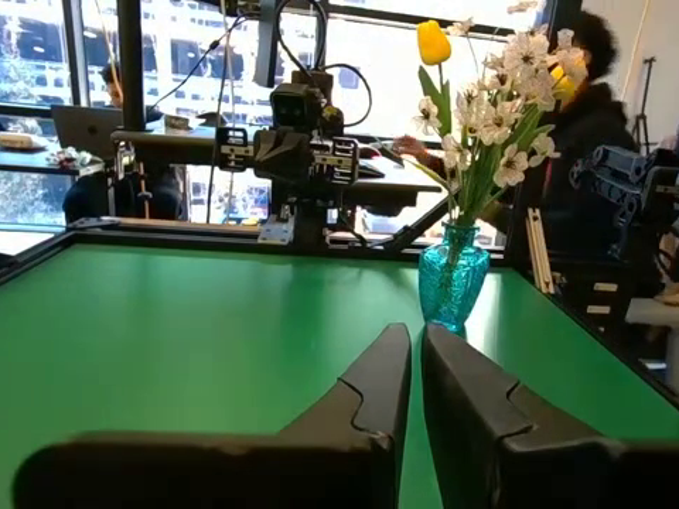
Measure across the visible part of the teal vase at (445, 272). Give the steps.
True size ≈ 7.9 cm
Edges: (419, 263), (482, 286)
Apparent size = √((482 − 419)² + (286 − 263)²) = 67 px
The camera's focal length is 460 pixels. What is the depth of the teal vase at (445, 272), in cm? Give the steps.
Depth = focal length × true size ÷ apparent size = 460 × 7.9 ÷ 67 = 54.2 cm
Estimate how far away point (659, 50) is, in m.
2.864
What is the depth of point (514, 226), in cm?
80.9
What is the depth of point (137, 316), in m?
0.522
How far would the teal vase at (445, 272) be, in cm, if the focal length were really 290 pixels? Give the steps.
Depth = focal length × true size ÷ apparent size = 290 × 7.9 ÷ 67 = 34.2 cm
